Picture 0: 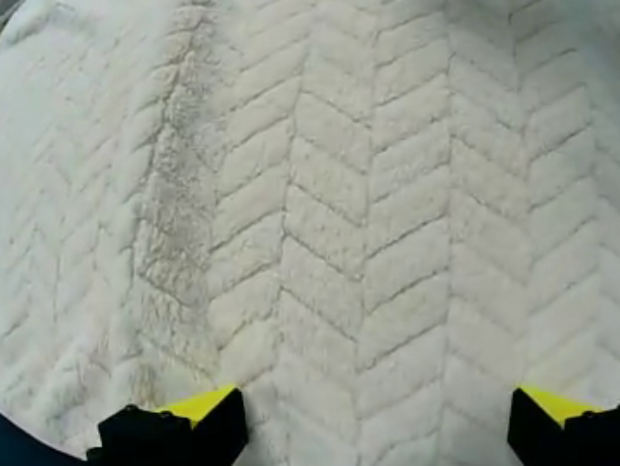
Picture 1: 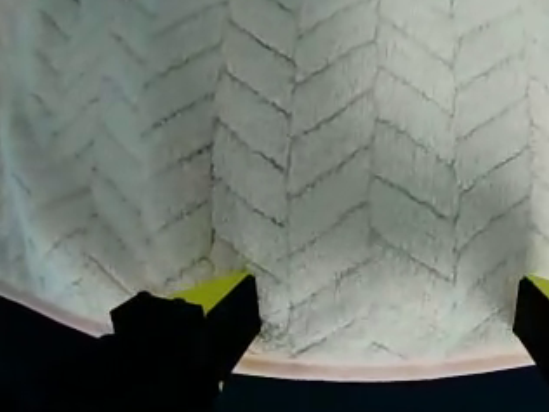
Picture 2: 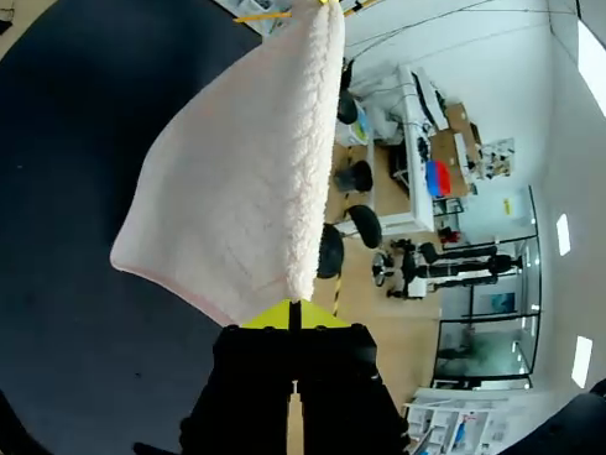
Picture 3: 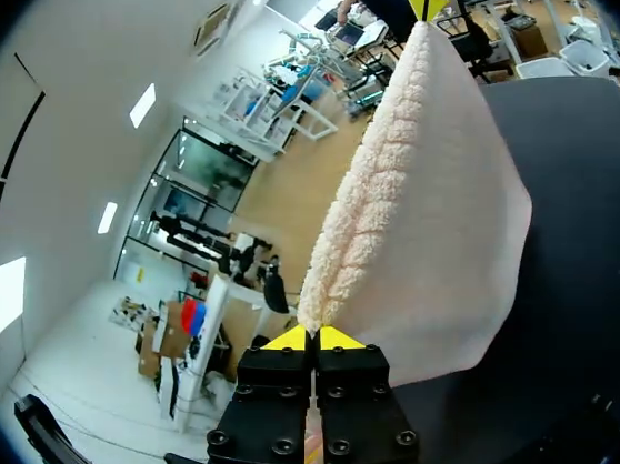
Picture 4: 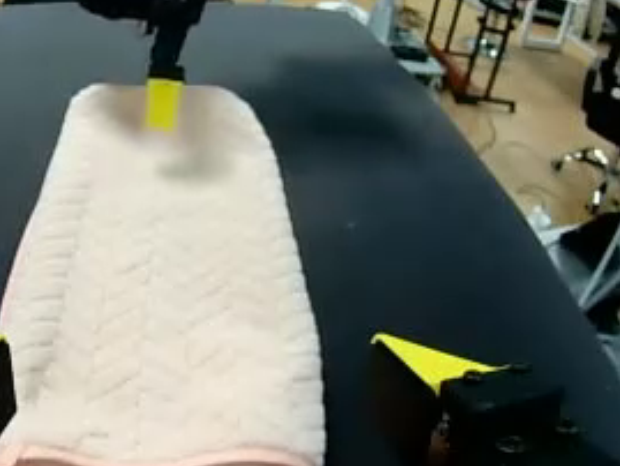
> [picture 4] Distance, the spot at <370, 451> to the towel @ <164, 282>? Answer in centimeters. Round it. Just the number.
16
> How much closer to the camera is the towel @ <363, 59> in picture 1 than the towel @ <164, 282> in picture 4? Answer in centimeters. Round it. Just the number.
17
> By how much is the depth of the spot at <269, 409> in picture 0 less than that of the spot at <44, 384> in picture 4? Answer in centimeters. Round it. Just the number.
11
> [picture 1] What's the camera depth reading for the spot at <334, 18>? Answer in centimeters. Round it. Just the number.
11
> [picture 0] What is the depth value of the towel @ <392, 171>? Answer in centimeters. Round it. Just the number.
11
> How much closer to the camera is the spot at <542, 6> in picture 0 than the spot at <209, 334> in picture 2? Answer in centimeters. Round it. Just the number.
36
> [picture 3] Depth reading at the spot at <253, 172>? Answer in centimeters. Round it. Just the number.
443
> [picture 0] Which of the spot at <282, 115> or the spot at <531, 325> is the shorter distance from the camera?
spot at <531, 325>
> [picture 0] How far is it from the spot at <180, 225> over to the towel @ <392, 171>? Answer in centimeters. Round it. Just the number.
7
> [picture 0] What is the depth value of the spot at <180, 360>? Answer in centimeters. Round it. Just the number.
11
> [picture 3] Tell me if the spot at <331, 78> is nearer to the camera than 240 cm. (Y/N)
N
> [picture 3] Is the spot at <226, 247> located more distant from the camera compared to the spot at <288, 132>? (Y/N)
N
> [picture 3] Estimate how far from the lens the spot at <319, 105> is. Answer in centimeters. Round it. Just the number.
351
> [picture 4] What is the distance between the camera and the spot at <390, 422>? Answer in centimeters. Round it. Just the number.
10
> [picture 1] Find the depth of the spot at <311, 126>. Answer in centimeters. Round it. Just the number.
11
